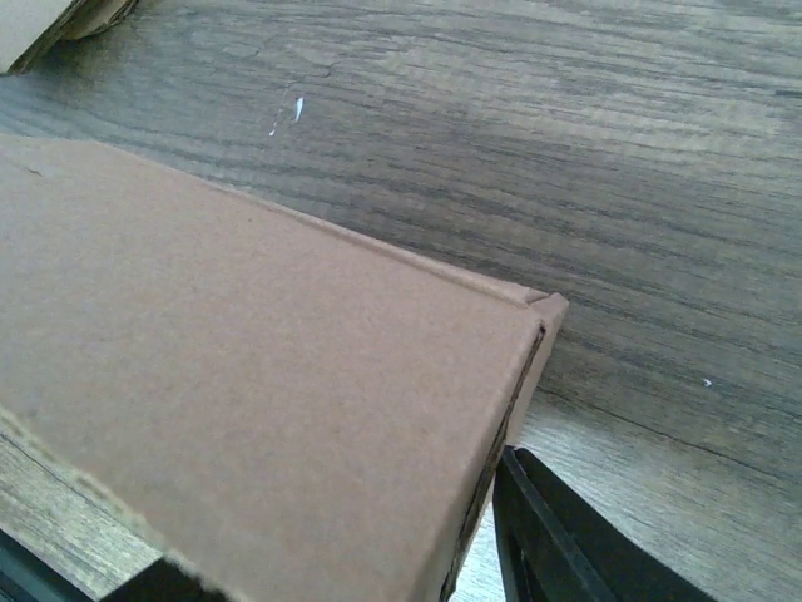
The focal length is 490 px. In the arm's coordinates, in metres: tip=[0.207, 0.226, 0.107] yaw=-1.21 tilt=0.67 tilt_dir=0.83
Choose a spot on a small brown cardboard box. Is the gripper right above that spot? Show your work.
Small brown cardboard box: at (291, 394)
Where the gripper would land: (406, 477)
Offset right in the picture ≈ -0.005 m
Offset up in the picture ≈ 0.018 m
Picture right, in the arm's axes = (cos(yaw), sin(yaw)) = (cos(-1.21), sin(-1.21)) = (0.353, -0.936)
Picture up, in the arm's axes = (-sin(yaw), cos(yaw)) = (0.936, 0.353)
Move = offset right · picture right + offset up · picture up = -0.005 · (0.353, -0.936) + 0.018 · (0.936, 0.353) = (0.015, 0.011) m
Goal = tip + move = (0.207, 0.226) + (0.015, 0.011) = (0.222, 0.237) m
Distance to move = √(0.015² + 0.011²) = 0.019 m
Lined up (within 0.02 m)? 0.019 < 0.02, so yes
